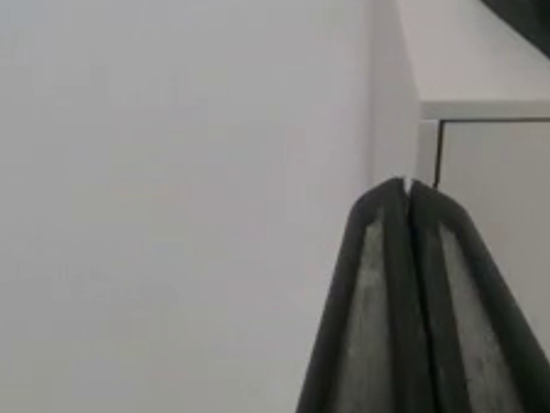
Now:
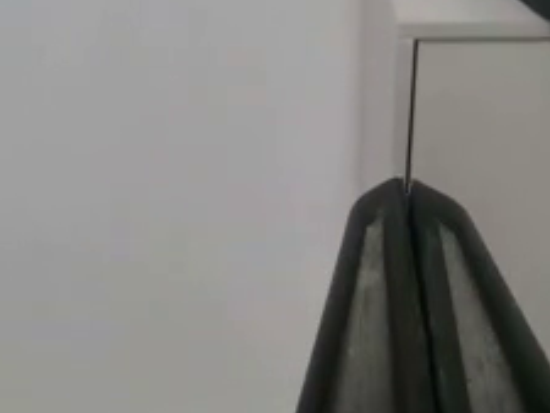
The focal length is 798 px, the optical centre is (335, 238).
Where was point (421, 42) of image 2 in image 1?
[448, 123]
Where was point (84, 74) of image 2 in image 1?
[64, 119]
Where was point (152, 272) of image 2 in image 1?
[142, 326]
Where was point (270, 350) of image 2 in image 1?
[270, 405]
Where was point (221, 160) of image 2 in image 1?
[216, 210]
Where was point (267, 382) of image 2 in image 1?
out of view
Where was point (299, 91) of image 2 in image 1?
[301, 138]
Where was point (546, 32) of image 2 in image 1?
out of view
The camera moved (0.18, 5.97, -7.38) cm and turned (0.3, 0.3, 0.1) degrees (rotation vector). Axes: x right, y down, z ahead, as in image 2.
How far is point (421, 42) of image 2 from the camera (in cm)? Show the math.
Match in image 1: (448, 123)
Lens distortion: small
Without the rotation = (448, 123) rotated by (-0.3, -0.3, -0.1) degrees = (443, 127)
Disparity in y = 127 - 42 = 85 px
Pixels from centre = 127 - 238 = -111 px
Depth = (focal length * move down - pixels from centre * move ahead) / disparity = (798 * 5.97 - (-111) * (-7.38)) / 85 = (4764.06 - 819.18) / 85 = 3944.88 / 85 = 46.4 cm
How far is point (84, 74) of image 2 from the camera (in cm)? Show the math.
Match in image 1: (64, 119)
Lens distortion: small
Without the rotation = (64, 119) rotated by (-0.3, -0.3, -0.1) degrees = (59, 124)
Disparity in y = 124 - 74 = 50 px
Pixels from centre = 124 - 238 = -114 px
Depth = (focal length * move down - pixels from centre * move ahead) / disparity = (798 * 5.97 - (-114) * (-7.38)) / 50 = (4764.06 - 841.32) / 50 = 3922.74 / 50 = 78.5 cm
